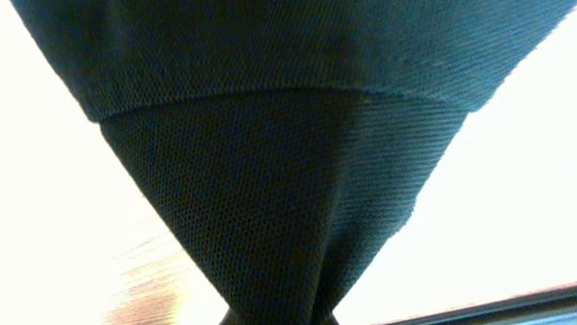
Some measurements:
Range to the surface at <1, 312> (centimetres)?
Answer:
22.5
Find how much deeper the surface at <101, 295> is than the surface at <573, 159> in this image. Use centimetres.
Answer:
3.6
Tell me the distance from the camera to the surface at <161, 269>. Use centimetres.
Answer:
21.2
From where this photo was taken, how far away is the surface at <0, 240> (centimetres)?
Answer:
18.4
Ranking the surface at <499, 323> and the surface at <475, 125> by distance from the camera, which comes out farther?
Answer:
surface at <499, 323>
